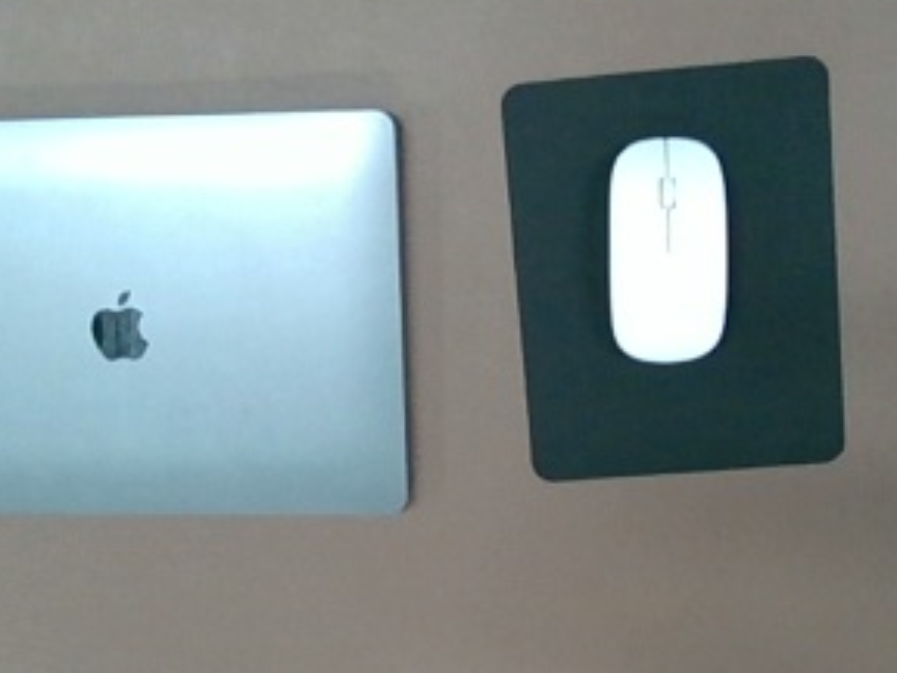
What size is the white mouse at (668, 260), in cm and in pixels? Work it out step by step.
Physical size ≈ 11.2 cm
Endpoints: (668, 138), (668, 362)
Size in pixels = 362 - 138 = 224 px
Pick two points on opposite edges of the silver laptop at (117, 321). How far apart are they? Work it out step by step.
Physical size ≈ 21.1 cm
Endpoints: (111, 120), (123, 513)
Size in pixels = sqrt((123 - 111)^2 + (513 - 120)^2) = 393 px
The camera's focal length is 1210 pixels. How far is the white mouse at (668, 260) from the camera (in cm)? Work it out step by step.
Depth = focal length * physical size / size in pixels = 1210 * 11.2 / 224 = 60.5 cm
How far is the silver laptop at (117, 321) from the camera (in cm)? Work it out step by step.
Depth = focal length * physical size / size in pixels = 1210 * 21.1 / 393 = 65.0 cm
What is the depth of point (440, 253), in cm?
63.2
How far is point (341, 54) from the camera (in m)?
0.62
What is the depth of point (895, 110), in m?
0.60
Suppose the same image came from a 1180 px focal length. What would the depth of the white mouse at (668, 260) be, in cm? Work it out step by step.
Depth = focal length * physical size / size in pixels = 1180 * 11.2 / 224 = 59.0 cm
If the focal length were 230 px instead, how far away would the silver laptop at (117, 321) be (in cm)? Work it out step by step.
Depth = focal length * physical size / size in pixels = 230 * 21.1 / 393 = 12.3 cm
